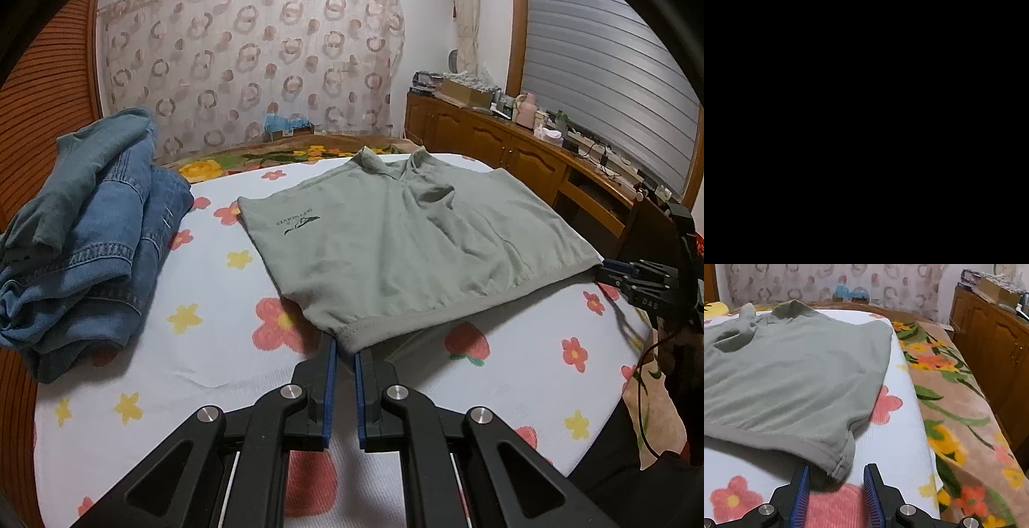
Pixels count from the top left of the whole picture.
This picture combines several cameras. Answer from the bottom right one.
Compute the depth of the flowered blanket seen at (970,421) in camera coordinates. (in cm) No need to be exact. Answer in JSON.
=> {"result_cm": 54}
Judge whether the point at (999,414) lies more than 300 cm away from the camera. Answer in JSON.
=> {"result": false}
which one is more distant the point at (830,437) or the point at (832,302)
Answer in JSON.
=> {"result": "point at (832,302)"}
For the log: distance between the point at (976,293) and the flowered blanket seen at (970,421)? (in cm) No need to be exact. Answer in JSON.
=> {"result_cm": 147}
Estimate, in the real 3D scene, the distance from the point at (999,414) to the point at (759,431). (in cm) No need to be exact. Answer in JSON.
=> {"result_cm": 140}
